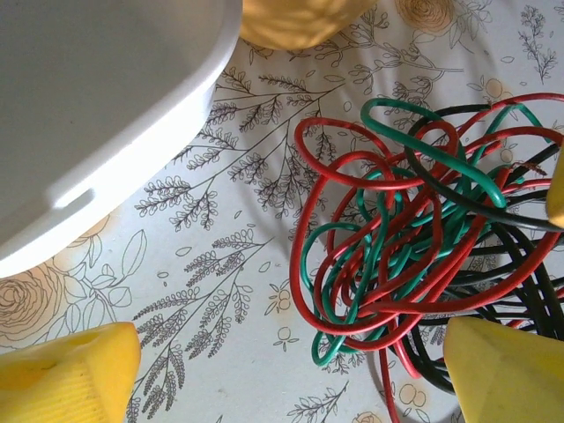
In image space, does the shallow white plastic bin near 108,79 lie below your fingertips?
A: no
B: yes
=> A
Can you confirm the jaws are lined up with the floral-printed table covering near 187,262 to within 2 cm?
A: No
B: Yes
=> A
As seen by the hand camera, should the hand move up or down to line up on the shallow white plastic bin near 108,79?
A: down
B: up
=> B
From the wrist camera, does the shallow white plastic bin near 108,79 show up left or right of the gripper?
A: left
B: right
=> A
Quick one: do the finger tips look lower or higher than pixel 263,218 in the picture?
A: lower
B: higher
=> A
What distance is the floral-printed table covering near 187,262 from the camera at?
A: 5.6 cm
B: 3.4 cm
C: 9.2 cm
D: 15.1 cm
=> D
